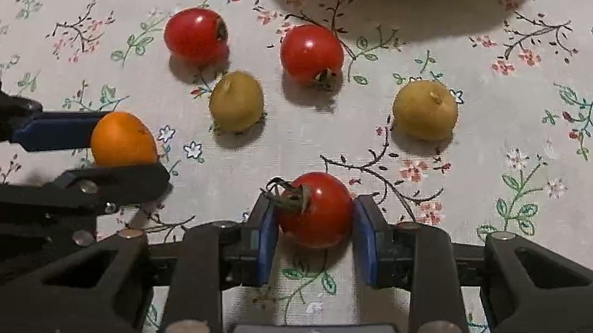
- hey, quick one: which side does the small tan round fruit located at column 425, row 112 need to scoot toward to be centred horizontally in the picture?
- Left
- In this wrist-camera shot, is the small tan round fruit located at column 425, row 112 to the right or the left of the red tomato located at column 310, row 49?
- Right
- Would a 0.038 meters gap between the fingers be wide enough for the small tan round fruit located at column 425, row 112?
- Yes
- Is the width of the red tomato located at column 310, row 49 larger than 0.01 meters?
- Yes
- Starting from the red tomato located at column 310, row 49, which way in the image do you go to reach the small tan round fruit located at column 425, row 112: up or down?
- Down
